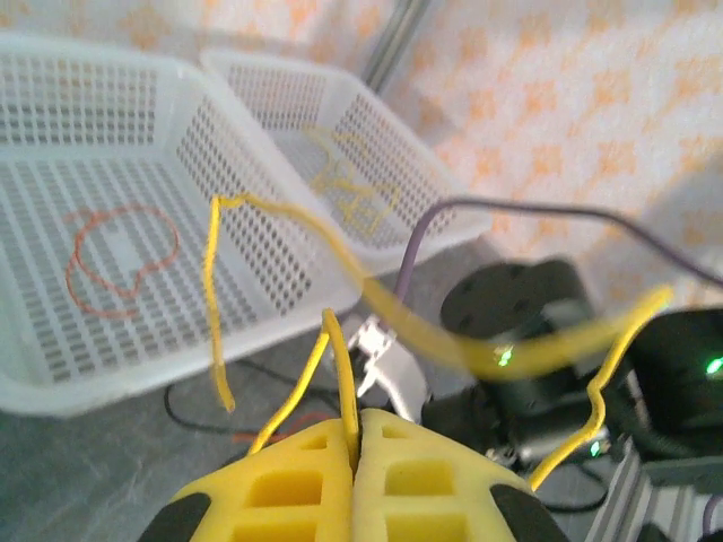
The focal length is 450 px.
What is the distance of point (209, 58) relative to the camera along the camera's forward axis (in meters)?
0.513

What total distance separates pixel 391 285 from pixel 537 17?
44.5 cm

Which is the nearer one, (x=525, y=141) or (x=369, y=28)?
(x=525, y=141)

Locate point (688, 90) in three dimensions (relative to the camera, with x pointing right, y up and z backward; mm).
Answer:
(411, 224, -544)

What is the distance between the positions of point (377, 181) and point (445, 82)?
0.237 metres

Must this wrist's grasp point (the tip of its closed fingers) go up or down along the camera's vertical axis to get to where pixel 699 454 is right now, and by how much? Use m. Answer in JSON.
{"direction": "down", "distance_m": 0.047}

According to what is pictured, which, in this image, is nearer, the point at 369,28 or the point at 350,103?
the point at 350,103

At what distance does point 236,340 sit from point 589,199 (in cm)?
57.4

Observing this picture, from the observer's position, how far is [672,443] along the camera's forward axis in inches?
8.02

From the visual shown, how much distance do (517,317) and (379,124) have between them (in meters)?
0.512

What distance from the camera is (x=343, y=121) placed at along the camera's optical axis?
69.1cm

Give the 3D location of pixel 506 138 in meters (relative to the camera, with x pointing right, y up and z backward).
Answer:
(0.240, 0.213, -0.704)

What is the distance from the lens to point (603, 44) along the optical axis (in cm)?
58.9

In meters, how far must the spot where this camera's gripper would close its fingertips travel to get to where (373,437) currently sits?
0.016

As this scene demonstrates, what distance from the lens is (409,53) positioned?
2.553ft

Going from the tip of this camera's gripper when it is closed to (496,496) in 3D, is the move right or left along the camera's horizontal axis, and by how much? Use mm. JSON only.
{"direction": "right", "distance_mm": 18}

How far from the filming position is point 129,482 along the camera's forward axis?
29.6 centimetres

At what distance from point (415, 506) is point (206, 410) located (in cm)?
32.8

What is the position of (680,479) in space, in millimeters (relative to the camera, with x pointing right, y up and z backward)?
(151, -97, -205)

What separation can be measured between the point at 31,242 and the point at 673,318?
1.528 ft

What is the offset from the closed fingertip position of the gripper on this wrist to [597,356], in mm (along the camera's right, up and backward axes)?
(113, -5, -116)

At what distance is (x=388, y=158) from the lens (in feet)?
2.131

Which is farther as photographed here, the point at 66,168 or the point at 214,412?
the point at 66,168

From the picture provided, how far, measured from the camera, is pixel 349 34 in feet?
2.377

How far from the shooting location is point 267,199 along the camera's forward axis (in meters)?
0.430

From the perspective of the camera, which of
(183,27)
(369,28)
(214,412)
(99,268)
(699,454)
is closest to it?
(699,454)

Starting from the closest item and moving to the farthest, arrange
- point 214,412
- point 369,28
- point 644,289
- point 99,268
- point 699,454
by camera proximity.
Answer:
point 699,454
point 214,412
point 99,268
point 644,289
point 369,28
